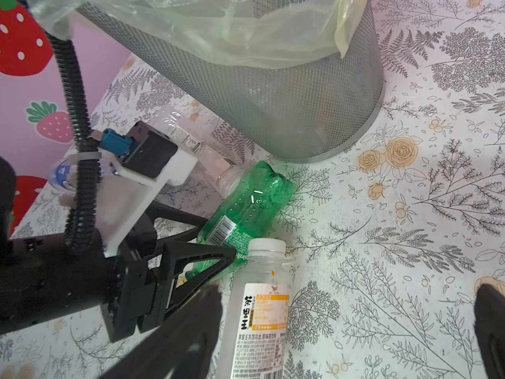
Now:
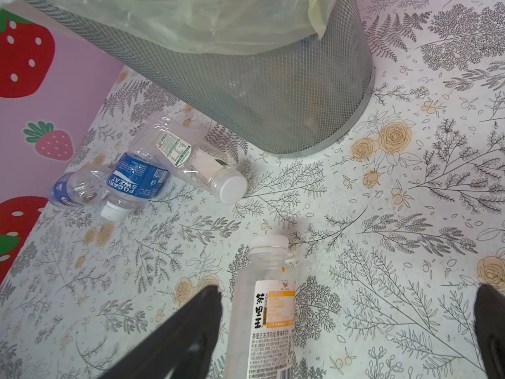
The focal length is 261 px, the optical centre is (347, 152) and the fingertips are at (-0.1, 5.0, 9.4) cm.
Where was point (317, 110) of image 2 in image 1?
[329, 121]
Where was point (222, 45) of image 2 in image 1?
[252, 59]
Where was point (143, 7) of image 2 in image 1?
[186, 22]
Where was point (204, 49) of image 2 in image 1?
[236, 62]
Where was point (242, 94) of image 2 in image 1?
[261, 102]
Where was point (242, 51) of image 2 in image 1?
[270, 65]
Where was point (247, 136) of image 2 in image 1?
[256, 139]
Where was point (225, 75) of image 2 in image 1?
[247, 85]
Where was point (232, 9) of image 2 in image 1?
[266, 28]
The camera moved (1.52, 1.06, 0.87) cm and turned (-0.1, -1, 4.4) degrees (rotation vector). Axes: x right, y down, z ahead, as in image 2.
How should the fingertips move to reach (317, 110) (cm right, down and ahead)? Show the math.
In image 1: (329, 121)
Lens distortion: small
With the camera's turn undone = (329, 121) rotated by (0.1, 1, -4.4) degrees = (331, 122)
Shift in x = 331 - 317 = 14 px
Pixels from centre = 331 - 347 = -16 px
Depth = (focal length * move right - pixels from centre * move ahead) / shift = (261 * 1.52 - (-16) * 0.87) / 14 = (396.72 - (-13.92)) / 14 = 410.64 / 14 = 29.3 cm
Right of the camera: about -3.4 cm
Down from the camera: about -4.5 cm
Offset = (right, down, depth) - fingertips = (-3.4, -4.5, 29.3) - (-0.1, 5.0, 9.4) = (-3.3, -9.5, 19.9) cm
If I closed now, would that point be between the fingertips? no
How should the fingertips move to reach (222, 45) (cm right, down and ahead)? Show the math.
In image 1: (252, 59)
Lens distortion: small
With the camera's turn undone = (252, 59) rotated by (0.1, 1, -4.4) degrees = (250, 66)
Shift in x = 250 - 222 = 28 px
Pixels from centre = 250 - 347 = -97 px
Depth = (focal length * move right - pixels from centre * move ahead) / shift = (261 * 1.52 - (-97) * 0.87) / 28 = (396.72 - (-84.39)) / 28 = 481.11 / 28 = 17.2 cm
Right of the camera: about -8.3 cm
Down from the camera: about -6.6 cm
Offset = (right, down, depth) - fingertips = (-8.3, -6.6, 17.2) - (-0.1, 5.0, 9.4) = (-8.2, -11.6, 7.8) cm
If I closed now, would that point be between the fingertips? no
